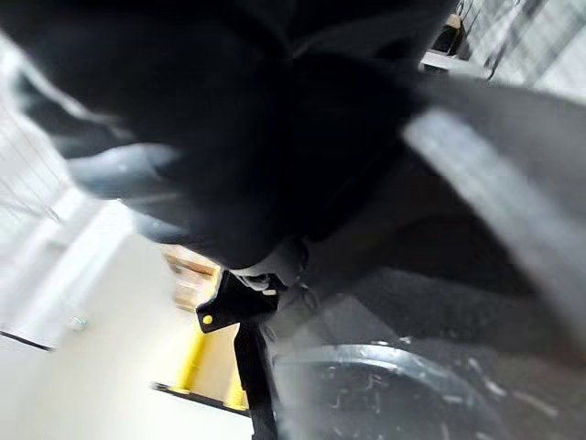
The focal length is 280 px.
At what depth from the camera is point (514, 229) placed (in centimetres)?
7.1

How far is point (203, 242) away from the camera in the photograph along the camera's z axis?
7.8 centimetres

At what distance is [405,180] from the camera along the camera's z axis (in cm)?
8.5

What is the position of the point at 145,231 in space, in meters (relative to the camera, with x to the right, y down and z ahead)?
(-0.037, 0.000, 0.073)

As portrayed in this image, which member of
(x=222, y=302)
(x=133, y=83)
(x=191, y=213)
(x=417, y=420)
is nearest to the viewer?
(x=133, y=83)

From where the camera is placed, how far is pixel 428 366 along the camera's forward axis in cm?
9.2

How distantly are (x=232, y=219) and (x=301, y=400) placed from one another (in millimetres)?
105

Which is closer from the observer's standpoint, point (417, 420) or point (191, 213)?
point (191, 213)

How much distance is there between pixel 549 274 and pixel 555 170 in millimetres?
26

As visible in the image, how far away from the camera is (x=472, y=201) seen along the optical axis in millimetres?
77

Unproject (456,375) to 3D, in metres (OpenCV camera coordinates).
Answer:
(0.055, 0.046, 0.087)

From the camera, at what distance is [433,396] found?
3.64 inches

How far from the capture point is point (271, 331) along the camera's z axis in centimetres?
14.0

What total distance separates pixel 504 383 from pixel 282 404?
4.06 inches

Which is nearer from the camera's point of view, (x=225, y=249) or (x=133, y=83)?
(x=133, y=83)

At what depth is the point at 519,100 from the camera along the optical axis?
68mm

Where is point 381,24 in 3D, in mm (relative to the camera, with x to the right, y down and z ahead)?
(18, -38, 51)

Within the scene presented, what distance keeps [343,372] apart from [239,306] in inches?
2.57

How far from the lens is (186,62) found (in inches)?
1.74

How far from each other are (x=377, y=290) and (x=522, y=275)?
0.138 ft

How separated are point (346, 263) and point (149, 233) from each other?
68 mm

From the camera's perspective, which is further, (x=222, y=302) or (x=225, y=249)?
(x=222, y=302)

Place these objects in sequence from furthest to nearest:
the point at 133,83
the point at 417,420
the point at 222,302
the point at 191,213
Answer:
the point at 222,302 → the point at 417,420 → the point at 191,213 → the point at 133,83
